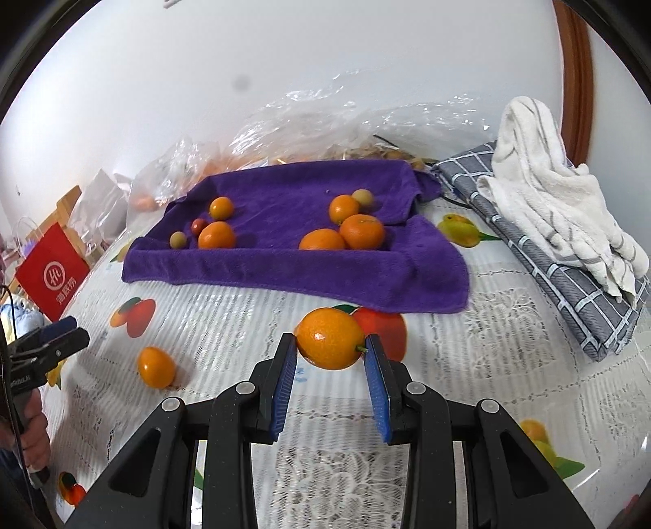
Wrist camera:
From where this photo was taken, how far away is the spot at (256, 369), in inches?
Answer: 4 in.
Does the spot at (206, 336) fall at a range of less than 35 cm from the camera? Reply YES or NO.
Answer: YES.
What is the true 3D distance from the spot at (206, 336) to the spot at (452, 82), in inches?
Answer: 20 in.
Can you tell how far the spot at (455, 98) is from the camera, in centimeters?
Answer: 28 cm.
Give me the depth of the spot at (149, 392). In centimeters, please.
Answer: 15 cm.
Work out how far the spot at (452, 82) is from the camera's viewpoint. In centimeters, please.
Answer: 29 cm.
